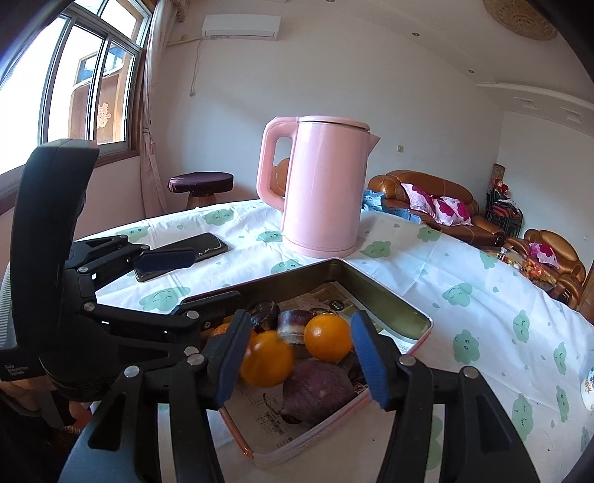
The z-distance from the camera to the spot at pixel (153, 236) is 0.34 m.
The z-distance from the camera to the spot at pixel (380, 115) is 2.24 m.
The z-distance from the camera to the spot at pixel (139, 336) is 0.09 m.
